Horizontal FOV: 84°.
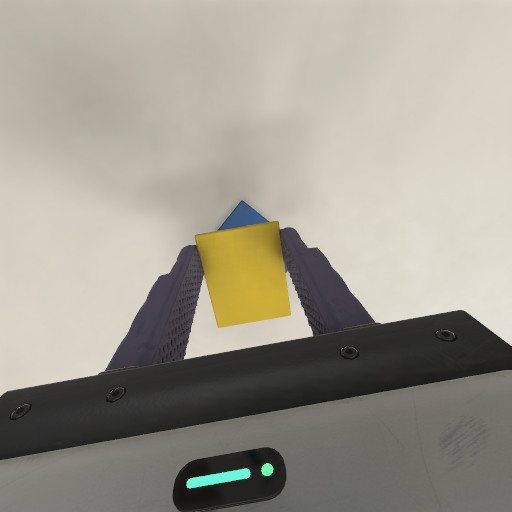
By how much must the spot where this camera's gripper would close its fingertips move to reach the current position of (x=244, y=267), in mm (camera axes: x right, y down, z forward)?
(2, 12, 2)

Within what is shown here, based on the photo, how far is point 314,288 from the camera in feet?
0.40

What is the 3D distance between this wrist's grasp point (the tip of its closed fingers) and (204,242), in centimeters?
2.7

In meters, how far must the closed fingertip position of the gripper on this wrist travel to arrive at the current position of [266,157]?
0.09

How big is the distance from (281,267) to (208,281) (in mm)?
55

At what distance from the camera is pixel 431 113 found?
24.0 cm

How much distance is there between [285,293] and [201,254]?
0.07 meters

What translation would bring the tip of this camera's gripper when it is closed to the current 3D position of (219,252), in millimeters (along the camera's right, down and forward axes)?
(-15, 1, -4)

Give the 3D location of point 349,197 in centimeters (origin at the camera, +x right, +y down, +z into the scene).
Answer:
(8.6, -5.4, 26.3)

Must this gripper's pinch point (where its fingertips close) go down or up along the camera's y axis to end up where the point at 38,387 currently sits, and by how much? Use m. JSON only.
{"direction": "down", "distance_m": 0.039}

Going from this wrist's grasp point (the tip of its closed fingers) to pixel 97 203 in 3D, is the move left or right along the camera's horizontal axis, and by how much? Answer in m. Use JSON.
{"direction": "left", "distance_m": 0.128}

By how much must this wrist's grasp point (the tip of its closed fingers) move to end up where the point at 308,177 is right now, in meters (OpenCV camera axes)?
(0.058, -0.067, 0.046)

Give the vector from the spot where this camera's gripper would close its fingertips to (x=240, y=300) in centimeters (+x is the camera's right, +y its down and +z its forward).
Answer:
(-0.1, 3.7, 1.2)

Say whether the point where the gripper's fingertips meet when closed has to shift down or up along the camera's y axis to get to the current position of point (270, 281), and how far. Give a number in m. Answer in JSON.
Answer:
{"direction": "down", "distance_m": 0.022}

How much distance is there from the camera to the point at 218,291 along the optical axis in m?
0.22

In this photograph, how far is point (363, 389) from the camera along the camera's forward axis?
6.1 cm

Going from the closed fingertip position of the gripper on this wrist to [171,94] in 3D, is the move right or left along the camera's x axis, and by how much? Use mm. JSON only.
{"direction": "left", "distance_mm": 55}

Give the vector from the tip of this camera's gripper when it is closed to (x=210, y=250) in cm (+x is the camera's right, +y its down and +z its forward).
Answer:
(-2.1, -0.1, -0.5)

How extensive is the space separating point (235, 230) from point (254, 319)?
0.07m

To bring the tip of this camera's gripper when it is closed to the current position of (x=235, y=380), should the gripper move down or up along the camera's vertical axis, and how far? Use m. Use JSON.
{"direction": "down", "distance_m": 0.033}
